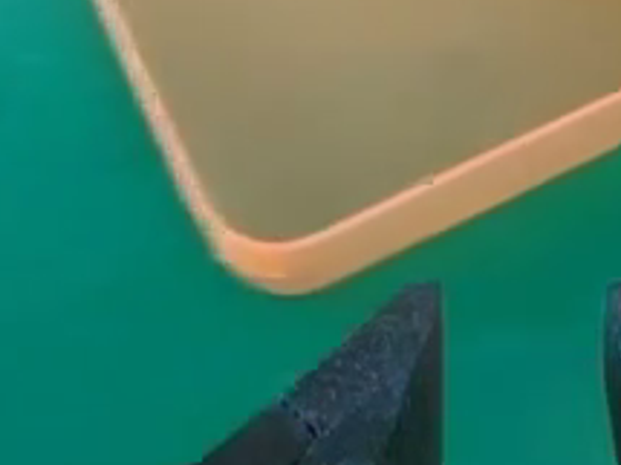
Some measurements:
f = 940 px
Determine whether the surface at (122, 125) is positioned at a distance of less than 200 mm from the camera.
no
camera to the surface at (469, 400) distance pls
Maybe 250 mm.
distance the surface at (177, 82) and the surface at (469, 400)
That's roughly 123 mm.
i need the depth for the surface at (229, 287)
Somewhere near 261 mm.
